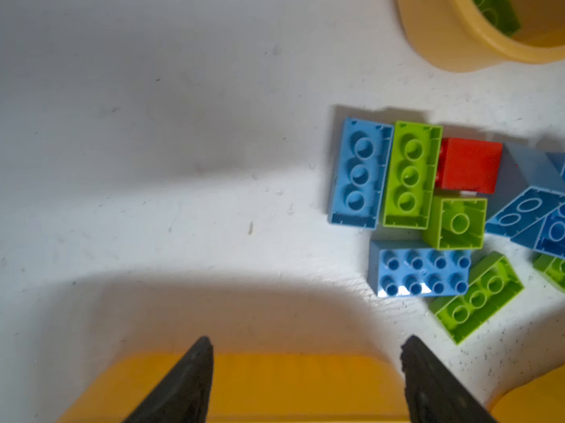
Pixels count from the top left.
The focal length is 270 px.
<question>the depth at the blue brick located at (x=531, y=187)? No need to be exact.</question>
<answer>It's about 157 mm away.</answer>
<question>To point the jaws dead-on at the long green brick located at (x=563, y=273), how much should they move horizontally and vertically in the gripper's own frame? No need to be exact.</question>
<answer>Shift 192 mm right and 49 mm down.</answer>
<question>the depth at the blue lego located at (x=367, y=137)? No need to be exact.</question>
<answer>It's about 169 mm away.</answer>
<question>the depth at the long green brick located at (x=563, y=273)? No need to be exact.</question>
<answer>It's about 199 mm away.</answer>
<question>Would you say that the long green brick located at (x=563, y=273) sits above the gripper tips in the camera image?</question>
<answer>Yes.</answer>
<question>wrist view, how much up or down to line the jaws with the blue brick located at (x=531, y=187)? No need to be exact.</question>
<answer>Looks like 22 mm up.</answer>
